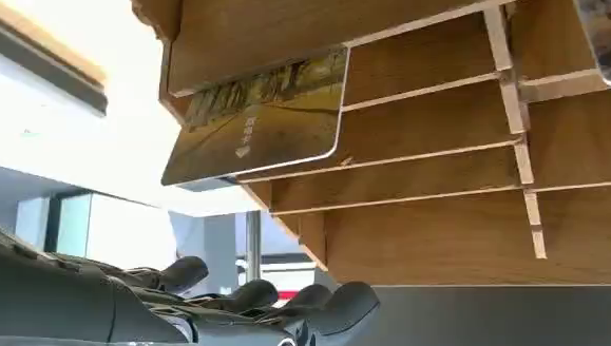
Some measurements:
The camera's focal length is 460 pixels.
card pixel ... [263, 116]
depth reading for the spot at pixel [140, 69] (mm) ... 291
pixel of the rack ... [447, 103]
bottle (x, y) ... No bottle in view.
